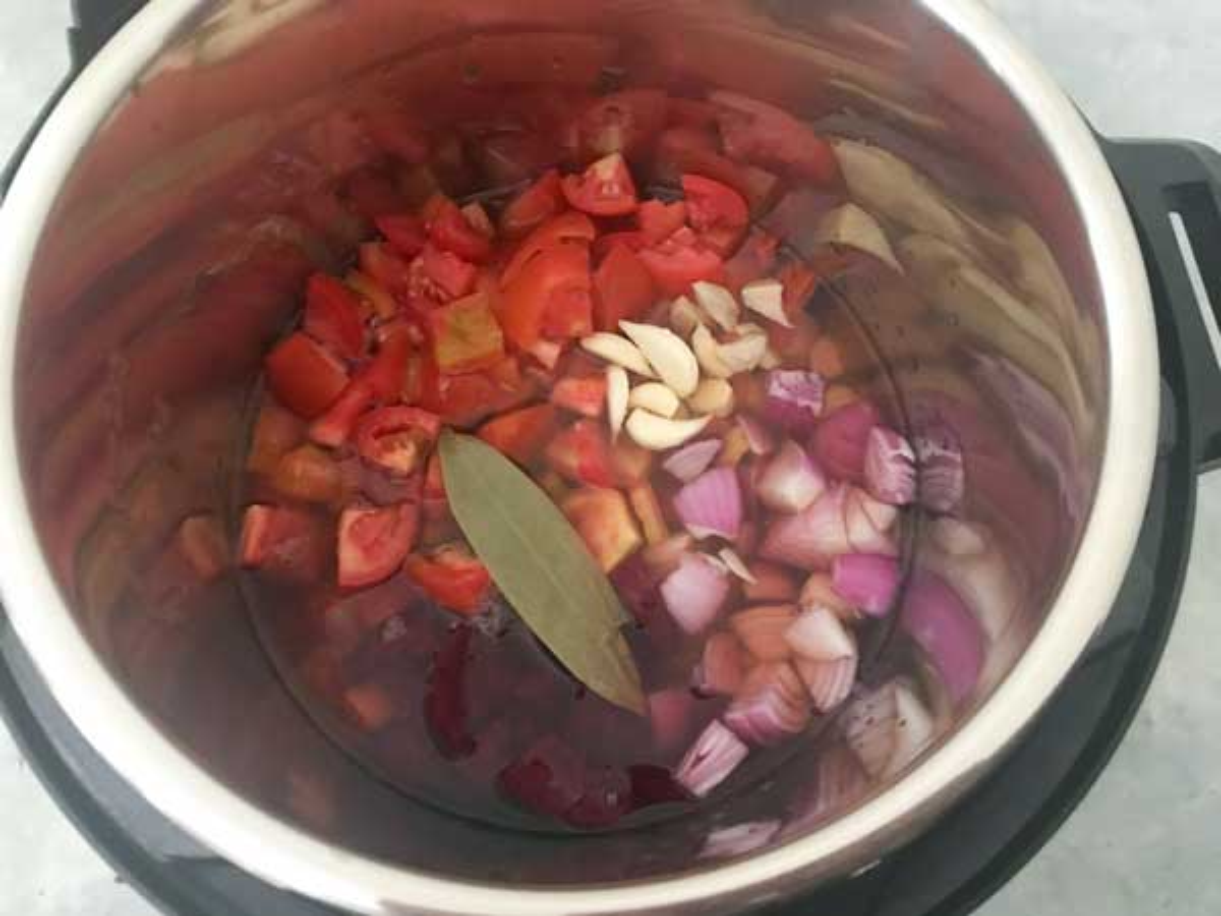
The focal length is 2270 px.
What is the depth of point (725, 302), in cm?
69.1
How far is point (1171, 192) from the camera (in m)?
0.586
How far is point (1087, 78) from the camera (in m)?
0.738
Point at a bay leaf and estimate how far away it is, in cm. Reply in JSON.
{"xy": [542, 566], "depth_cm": 64.7}
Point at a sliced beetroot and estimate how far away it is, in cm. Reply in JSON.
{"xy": [450, 697], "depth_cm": 64.9}
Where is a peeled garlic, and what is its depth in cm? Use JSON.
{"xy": [662, 430], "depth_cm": 67.4}
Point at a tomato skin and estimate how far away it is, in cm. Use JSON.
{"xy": [546, 294], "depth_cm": 67.7}
